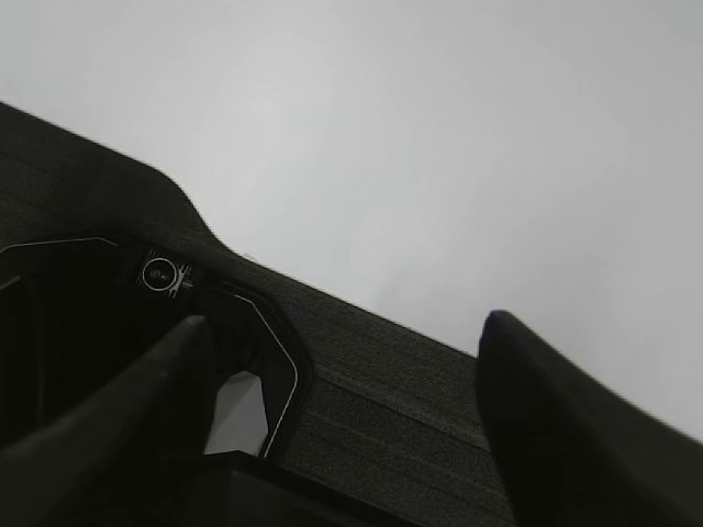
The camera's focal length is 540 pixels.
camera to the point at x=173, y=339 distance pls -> 10.5 centimetres
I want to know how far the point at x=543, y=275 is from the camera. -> 27.3 centimetres
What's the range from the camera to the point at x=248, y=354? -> 82.9 centimetres
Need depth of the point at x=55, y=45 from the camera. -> 27.6 centimetres
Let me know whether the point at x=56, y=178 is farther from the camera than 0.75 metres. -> yes
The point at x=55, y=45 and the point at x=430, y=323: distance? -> 23.7 centimetres
